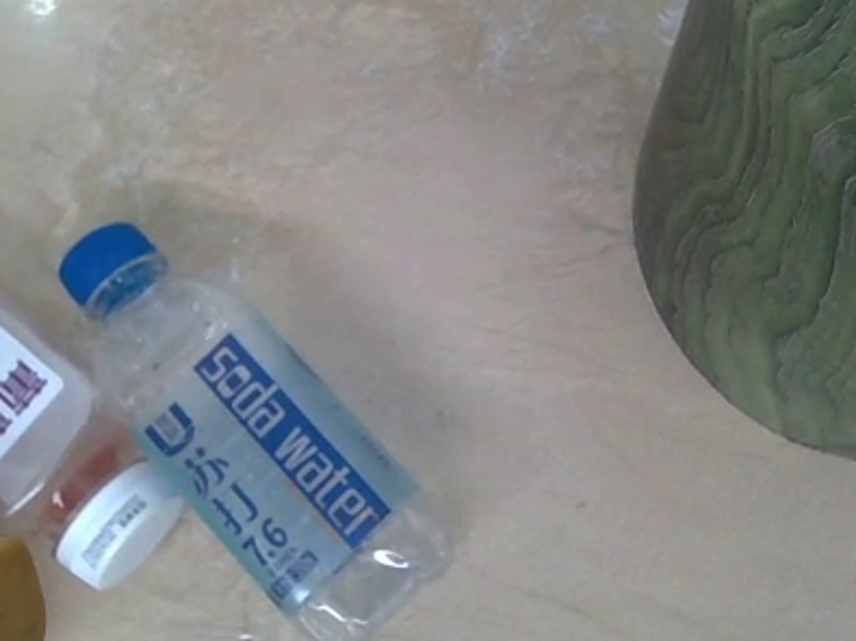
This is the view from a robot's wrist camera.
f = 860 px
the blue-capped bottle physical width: 5.2 cm.
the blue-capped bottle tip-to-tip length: 16.1 cm.
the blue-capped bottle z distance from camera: 25.2 cm.
